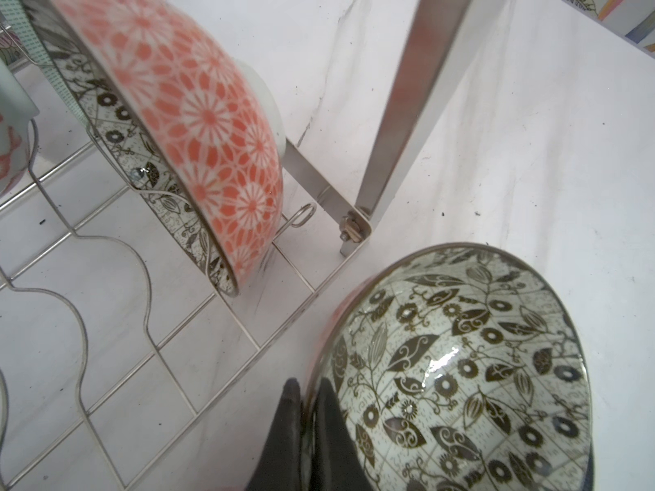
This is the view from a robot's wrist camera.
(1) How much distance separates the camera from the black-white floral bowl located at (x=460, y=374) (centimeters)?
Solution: 14.2cm
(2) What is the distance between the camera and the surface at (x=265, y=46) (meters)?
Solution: 0.236m
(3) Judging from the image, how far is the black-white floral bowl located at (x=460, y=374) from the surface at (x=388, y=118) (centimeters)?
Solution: 12.3cm
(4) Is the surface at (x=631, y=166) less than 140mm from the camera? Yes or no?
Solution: No
